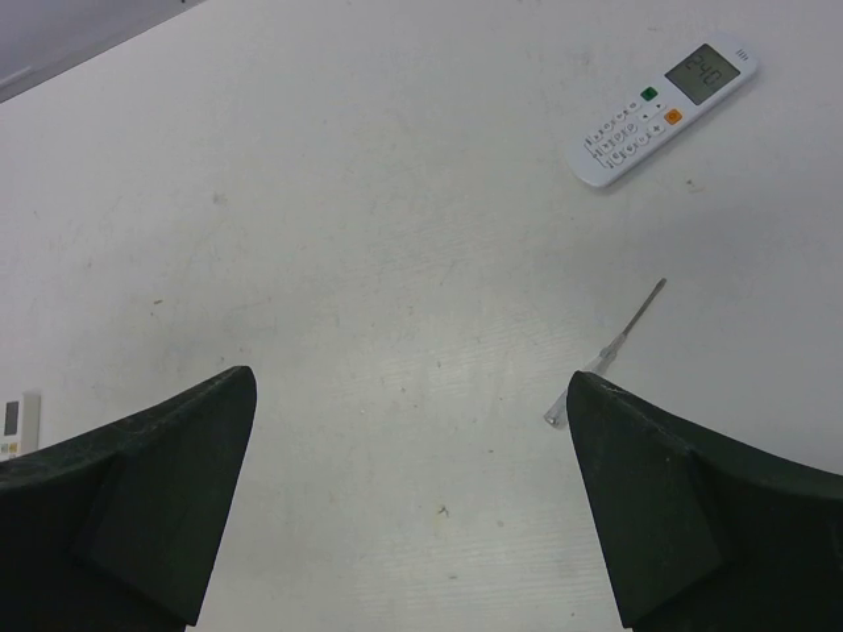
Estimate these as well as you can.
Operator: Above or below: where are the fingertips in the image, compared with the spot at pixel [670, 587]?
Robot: above
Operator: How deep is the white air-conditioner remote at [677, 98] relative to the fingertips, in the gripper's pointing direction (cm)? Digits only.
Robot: 28.1
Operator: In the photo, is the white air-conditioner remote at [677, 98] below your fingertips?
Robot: no
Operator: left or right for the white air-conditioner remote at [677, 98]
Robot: right
